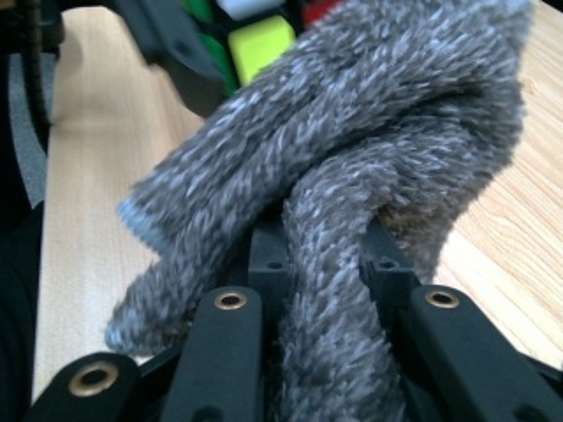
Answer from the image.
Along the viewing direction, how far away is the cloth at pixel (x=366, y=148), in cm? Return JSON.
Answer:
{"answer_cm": 8}
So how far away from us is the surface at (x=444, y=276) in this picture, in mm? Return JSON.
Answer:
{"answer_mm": 222}
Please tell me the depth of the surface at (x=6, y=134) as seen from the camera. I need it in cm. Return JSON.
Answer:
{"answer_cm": 37}
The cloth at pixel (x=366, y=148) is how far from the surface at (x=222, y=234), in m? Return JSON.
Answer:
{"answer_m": 0.04}
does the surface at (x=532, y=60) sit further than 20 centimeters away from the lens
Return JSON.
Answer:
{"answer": true}
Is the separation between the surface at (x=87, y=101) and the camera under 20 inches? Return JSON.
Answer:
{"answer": true}
